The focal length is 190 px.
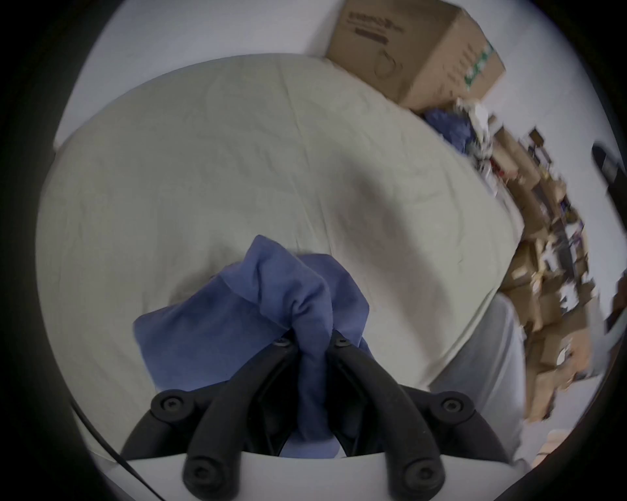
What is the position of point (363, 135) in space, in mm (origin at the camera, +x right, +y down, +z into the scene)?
(97, -229, 312)

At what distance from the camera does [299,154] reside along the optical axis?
25.4 centimetres

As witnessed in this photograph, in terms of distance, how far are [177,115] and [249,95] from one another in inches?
6.53

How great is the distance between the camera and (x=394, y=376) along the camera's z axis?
0.576 ft

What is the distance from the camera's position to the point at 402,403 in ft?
0.142

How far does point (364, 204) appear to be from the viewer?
24.5cm

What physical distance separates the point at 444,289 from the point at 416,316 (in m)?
0.074

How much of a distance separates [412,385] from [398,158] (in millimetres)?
383

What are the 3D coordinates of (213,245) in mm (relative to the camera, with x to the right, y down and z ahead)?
(-109, -6, 183)

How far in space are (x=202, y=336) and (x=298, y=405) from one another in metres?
0.115

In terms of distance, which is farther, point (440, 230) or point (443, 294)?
point (440, 230)

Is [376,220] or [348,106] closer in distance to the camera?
[376,220]

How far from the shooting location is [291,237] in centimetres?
20.5

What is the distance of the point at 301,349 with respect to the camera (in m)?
0.086

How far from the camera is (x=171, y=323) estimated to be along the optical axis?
0.135m

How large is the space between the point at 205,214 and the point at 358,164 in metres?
0.236

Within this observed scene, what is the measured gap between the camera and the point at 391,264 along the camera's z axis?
0.221 m

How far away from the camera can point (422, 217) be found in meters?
0.266

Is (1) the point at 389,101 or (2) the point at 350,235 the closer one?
(2) the point at 350,235

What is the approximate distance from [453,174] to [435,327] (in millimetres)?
381

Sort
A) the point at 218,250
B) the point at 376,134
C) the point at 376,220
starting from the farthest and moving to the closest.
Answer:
the point at 376,134 > the point at 376,220 > the point at 218,250

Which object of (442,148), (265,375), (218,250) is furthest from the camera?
(442,148)

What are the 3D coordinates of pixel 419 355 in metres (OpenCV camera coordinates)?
(0.136, 0.135, 0.190)
